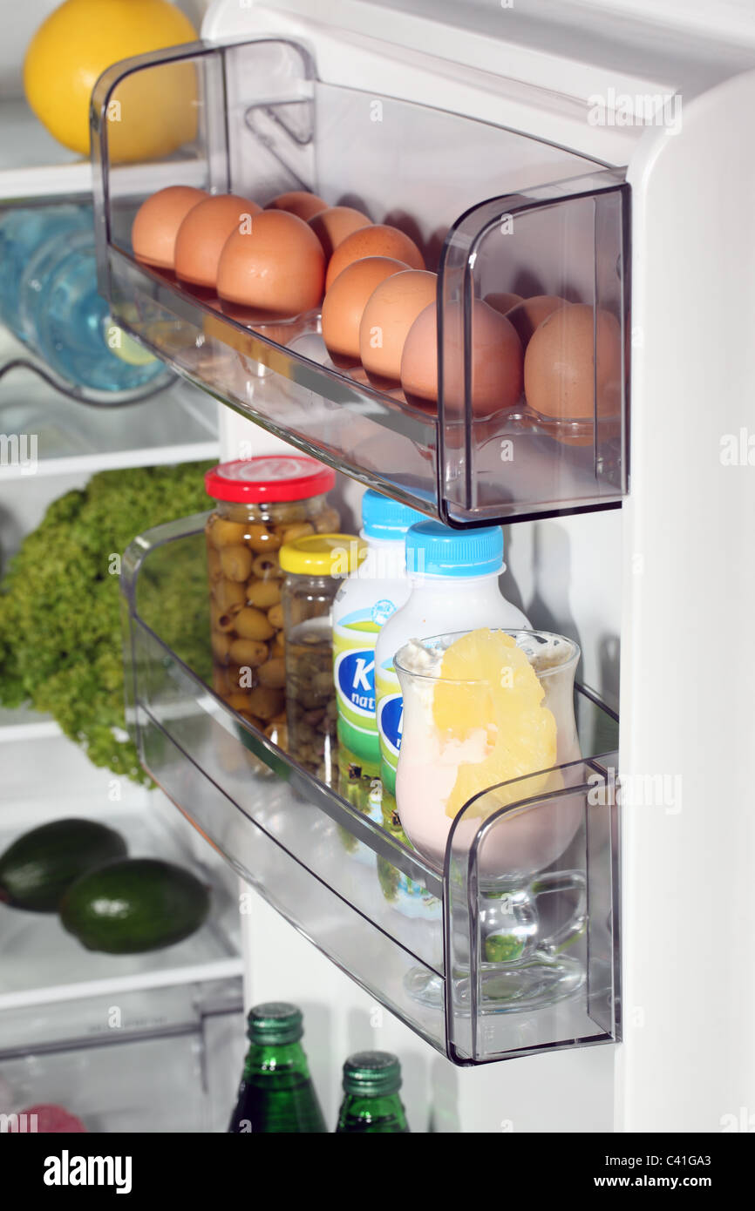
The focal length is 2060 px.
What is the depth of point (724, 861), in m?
0.856
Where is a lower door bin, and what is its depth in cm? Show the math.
Position in the image: (369, 869)
Edge pixels: (126, 652), (615, 1015)
Apparent span = √((615 - 126)² + (1015 - 652)²) = 609 px
True span ≈ 27.4 cm
Depth = focal length · true span / apparent span = 2060 · 27.4 / 609 = 92.7 cm
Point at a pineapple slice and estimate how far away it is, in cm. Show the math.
Position in the image: (496, 713)
Edge pixels: (481, 629), (508, 801)
Apparent span = √((508 - 481)² + (801 - 629)²) = 174 px
True span ≈ 7.4 cm
Depth = focal length · true span / apparent span = 2060 · 7.4 / 174 = 87.6 cm
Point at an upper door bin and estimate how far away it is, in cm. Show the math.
Position in the image: (387, 369)
Edge pixels: (96, 101), (623, 435)
Apparent span = √((623 - 96)² + (435 - 101)²) = 624 px
True span ≈ 27.7 cm
Depth = focal length · true span / apparent span = 2060 · 27.7 / 624 = 91.4 cm
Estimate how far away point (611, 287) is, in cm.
79.4
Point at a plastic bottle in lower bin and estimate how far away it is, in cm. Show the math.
Position in the image: (365, 631)
Edge pixels: (348, 786), (384, 497)
Apparent span = √((384 - 348)² + (786 - 497)²) = 291 px
True span ≈ 14.4 cm
Depth = focal length · true span / apparent span = 2060 · 14.4 / 291 = 101.9 cm
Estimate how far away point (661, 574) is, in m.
0.815
